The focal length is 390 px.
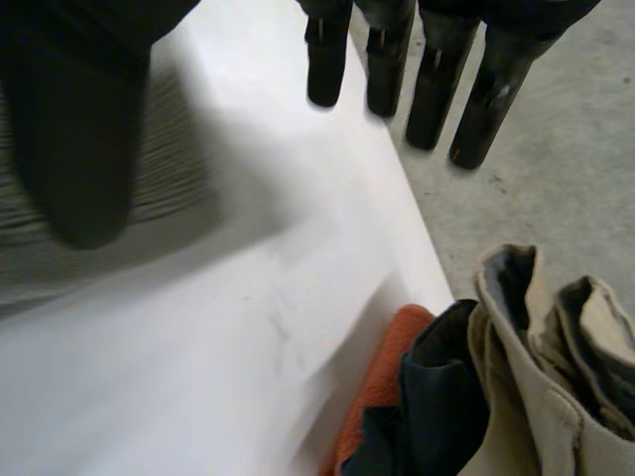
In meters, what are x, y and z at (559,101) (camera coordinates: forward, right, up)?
(0.452, 0.286, 0.156)

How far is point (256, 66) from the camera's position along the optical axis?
0.281 m

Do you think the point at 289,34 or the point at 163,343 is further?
the point at 289,34

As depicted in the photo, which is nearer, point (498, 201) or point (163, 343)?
point (163, 343)

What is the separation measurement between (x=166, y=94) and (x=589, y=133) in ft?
1.537

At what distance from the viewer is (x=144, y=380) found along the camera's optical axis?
14.1 centimetres

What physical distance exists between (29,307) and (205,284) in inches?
2.82

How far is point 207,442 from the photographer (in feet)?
0.505

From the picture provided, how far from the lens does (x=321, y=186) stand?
30.8 cm

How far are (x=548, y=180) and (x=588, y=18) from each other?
179 mm

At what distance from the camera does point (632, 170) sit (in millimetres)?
437

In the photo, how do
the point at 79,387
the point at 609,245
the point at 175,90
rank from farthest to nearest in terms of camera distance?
the point at 609,245 → the point at 175,90 → the point at 79,387

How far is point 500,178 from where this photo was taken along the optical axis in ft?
1.637

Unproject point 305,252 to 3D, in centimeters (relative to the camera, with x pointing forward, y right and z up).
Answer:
(25.8, -0.6, -1.2)

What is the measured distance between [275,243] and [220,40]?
138 mm

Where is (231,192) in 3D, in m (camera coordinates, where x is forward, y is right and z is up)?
(0.214, -0.045, 0.023)

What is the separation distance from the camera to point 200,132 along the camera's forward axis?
0.208 m

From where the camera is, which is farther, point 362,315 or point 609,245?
point 609,245

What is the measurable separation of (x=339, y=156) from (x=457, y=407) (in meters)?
0.243

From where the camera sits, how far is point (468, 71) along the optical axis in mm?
484

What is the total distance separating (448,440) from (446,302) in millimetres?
376

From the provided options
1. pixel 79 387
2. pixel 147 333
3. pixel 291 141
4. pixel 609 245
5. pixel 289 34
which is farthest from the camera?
pixel 609 245

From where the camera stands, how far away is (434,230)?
0.553 metres
